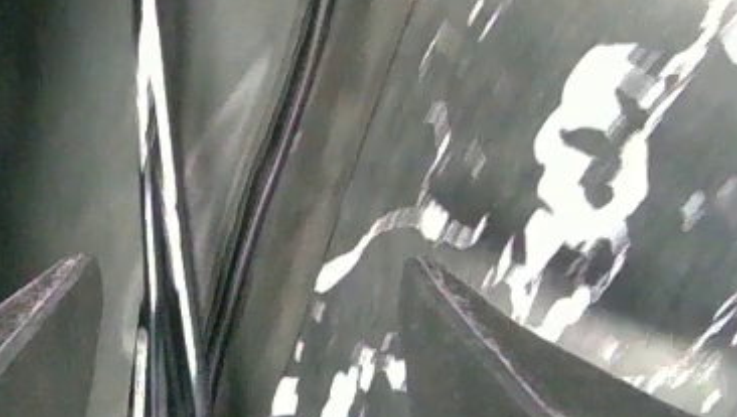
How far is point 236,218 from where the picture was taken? Somewhere near 25.0 cm.
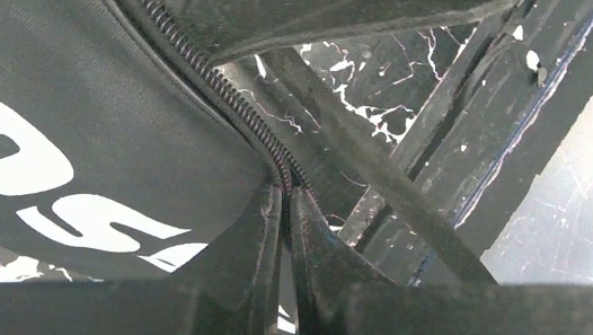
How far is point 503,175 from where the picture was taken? Somewhere near 41.5 cm.
